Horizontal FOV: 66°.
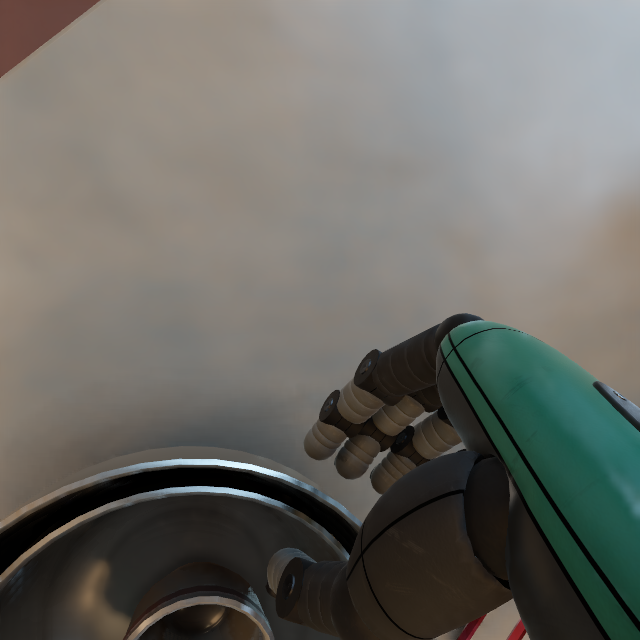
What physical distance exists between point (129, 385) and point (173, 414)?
25 millimetres

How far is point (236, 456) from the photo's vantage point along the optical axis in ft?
0.574

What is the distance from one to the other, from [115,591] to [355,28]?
29.9cm

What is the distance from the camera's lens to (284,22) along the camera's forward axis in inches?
9.55

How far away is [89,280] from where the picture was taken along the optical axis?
0.737ft

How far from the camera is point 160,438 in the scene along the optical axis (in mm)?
235

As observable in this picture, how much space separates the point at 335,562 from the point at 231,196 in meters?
0.171

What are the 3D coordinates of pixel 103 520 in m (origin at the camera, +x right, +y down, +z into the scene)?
(-0.093, 0.086, 0.210)

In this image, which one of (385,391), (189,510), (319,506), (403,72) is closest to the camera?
(385,391)

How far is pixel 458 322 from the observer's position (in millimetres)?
139

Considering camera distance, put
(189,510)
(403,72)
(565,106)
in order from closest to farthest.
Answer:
(189,510), (403,72), (565,106)

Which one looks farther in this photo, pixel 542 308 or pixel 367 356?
pixel 542 308

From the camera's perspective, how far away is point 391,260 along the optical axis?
26.1 centimetres

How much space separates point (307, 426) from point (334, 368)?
3.3cm

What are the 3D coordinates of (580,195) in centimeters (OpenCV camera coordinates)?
(15.4, -7.4, 28.9)

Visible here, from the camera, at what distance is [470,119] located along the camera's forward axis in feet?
0.885

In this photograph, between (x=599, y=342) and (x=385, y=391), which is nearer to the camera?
(x=385, y=391)

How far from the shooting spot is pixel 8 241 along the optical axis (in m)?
0.216

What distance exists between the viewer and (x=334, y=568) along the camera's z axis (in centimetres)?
13.0

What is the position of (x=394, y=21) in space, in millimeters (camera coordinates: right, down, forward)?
(39, -157, 257)

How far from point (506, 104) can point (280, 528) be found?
25.6 cm

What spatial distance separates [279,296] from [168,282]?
0.054m

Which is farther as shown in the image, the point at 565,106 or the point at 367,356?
the point at 565,106
